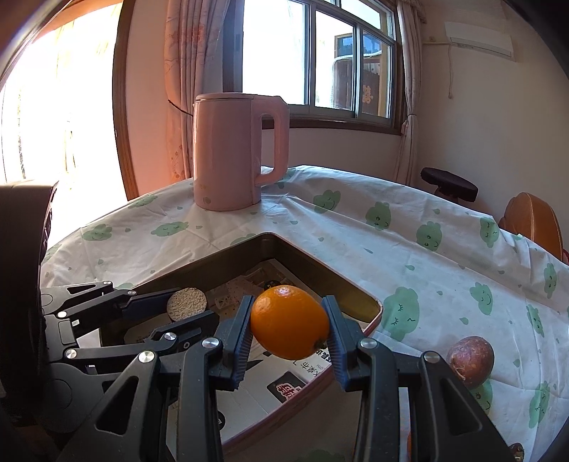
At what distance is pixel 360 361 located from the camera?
0.227ft

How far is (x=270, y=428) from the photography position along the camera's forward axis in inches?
3.86

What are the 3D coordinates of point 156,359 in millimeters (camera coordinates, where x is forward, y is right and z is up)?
(61, -48, -42)

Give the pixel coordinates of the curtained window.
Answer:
[320, 57]

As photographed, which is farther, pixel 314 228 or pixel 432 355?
pixel 314 228

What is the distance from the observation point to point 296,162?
4.329 feet

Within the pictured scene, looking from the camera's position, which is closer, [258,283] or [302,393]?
[302,393]

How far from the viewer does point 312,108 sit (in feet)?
4.08

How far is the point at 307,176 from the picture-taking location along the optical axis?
1.347 feet

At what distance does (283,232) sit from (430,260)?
0.22 metres

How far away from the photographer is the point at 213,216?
1.198 ft

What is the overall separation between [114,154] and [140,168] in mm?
163

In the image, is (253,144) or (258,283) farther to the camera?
(253,144)

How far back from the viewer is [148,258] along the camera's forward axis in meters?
0.26

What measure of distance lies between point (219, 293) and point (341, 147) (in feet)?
5.09

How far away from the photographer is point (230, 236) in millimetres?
313

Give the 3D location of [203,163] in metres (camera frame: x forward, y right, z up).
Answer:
(0.351, -0.148, 0.146)

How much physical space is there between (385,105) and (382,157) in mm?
581
